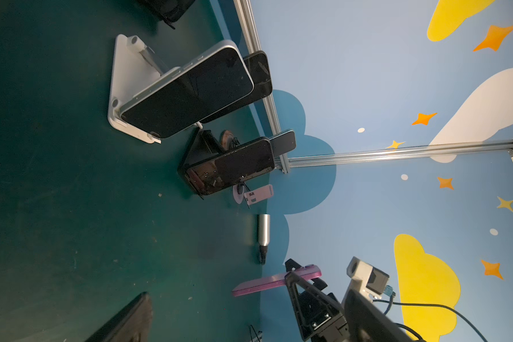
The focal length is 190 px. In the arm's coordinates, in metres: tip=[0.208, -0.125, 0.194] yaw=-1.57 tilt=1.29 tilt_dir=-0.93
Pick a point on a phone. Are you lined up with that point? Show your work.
Phone: at (275, 279)
Spot straight below the gripper: (29, 270)
Error right in the picture ≈ 0.243 m
Error up in the picture ≈ -0.058 m
Picture right, in the arm's axes = (cos(yaw), sin(yaw)) = (cos(-1.57), sin(-1.57)) = (0.001, -1.000)
Picture up, in the arm's axes = (-sin(yaw), cos(yaw)) = (1.000, 0.001)
Move = error right × picture right + error up × picture up = 0.243 × (0.001, -1.000) + (-0.058) × (1.000, 0.001) = (-0.058, -0.243) m
Target = tip + move = (0.208, -0.125) + (-0.058, -0.243) = (0.150, -0.368) m
Distance to move = √((-0.058)² + (-0.243)²) = 0.250 m
Lined up (within 0.02 m)? 0.250 ≥ 0.02, so no
